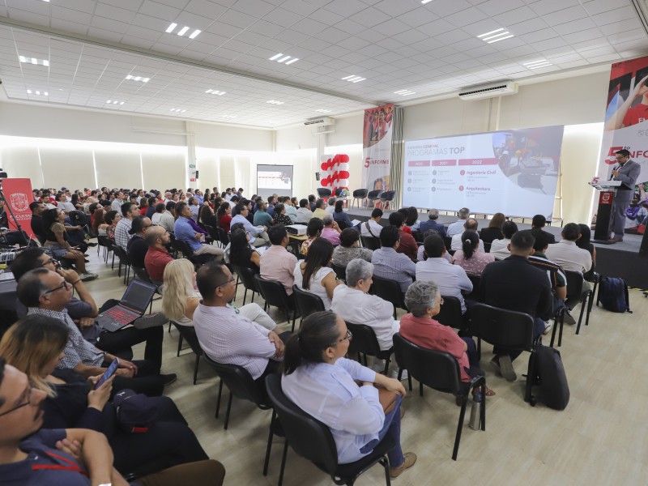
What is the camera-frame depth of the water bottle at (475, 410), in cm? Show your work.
Edges: (476, 389), (475, 430)
Physical span across the line of sight: about 27.4 cm
Apparent span = sqrt((476 - 475)^2 + (430 - 389)^2) = 41 px
Focal length: about 330 px
Distance = focal length * physical span / apparent span = 330 * 27.4 / 41 = 220.5 cm
